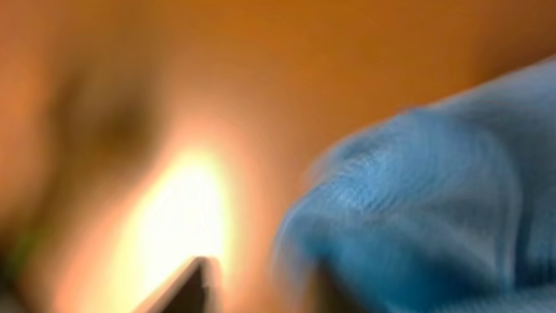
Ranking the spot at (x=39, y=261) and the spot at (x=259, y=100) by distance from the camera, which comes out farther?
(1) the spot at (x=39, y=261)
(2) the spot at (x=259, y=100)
(1)
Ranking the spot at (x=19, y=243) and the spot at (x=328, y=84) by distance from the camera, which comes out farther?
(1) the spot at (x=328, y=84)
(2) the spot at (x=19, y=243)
(2)
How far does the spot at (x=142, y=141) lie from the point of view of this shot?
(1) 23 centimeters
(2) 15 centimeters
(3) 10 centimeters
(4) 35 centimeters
(4)
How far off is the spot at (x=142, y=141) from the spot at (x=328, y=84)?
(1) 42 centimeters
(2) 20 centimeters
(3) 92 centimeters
(2)
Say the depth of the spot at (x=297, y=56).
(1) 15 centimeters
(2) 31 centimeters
(2)
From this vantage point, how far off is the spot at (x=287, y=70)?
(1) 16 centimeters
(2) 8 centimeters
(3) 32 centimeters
(3)
